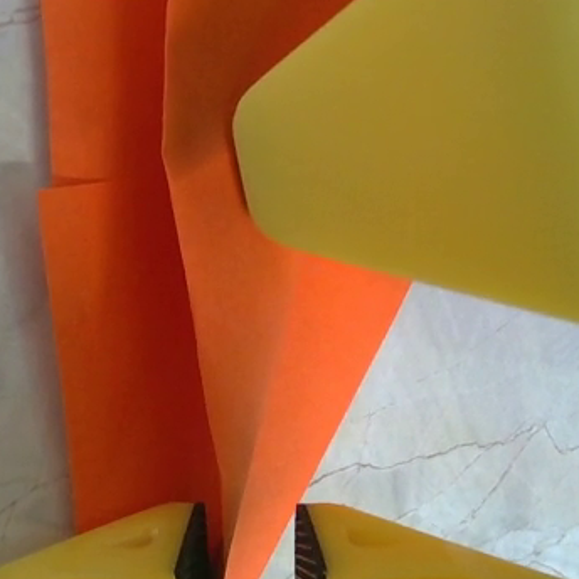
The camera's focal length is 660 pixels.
Estimate the distance from the fingertips to the orange paper at x=214, y=347. Answer: approx. 2.7 cm
